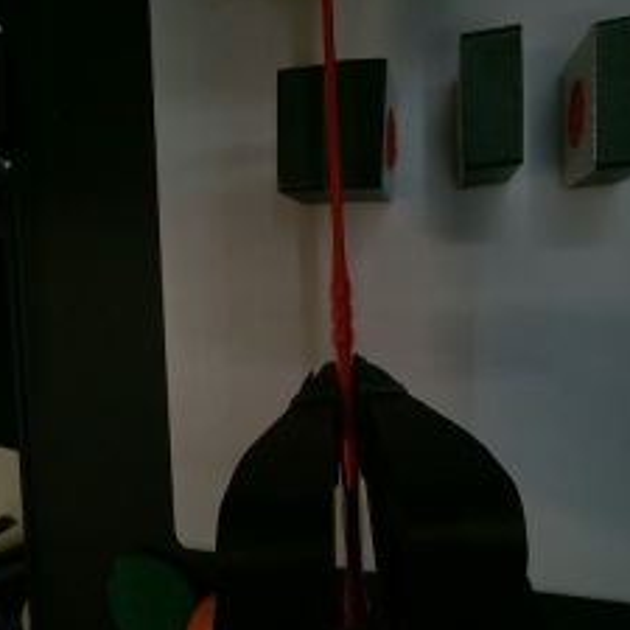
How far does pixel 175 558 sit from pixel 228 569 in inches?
8.23

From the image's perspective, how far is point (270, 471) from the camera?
82 millimetres

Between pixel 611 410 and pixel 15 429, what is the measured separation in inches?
13.44

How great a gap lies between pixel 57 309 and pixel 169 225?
0.089 meters

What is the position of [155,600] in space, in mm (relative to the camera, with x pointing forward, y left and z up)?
(250, 92, -123)

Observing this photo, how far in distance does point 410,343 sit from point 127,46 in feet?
0.662

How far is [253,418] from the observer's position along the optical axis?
0.775 feet

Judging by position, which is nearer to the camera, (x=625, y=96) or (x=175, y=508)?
(x=625, y=96)

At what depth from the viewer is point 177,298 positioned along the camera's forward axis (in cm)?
24.8

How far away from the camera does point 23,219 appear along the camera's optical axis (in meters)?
0.278

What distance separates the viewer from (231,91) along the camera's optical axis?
0.235 metres

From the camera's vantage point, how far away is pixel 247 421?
23.7 cm

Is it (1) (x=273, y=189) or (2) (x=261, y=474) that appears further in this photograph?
(1) (x=273, y=189)

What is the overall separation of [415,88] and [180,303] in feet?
0.491

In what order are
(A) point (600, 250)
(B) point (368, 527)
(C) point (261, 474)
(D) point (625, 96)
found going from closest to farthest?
(C) point (261, 474), (D) point (625, 96), (A) point (600, 250), (B) point (368, 527)

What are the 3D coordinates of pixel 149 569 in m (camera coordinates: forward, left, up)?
(0.253, 0.096, -0.111)

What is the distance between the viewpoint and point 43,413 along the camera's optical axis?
0.279 m

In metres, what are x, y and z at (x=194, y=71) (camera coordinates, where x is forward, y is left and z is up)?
(0.241, 0.065, 0.099)

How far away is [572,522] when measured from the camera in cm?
19.2

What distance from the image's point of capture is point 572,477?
192mm

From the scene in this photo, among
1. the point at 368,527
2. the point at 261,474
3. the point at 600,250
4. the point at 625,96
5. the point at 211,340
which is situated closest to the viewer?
the point at 261,474

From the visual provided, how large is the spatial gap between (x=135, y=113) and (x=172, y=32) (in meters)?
0.039

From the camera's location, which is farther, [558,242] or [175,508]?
[175,508]
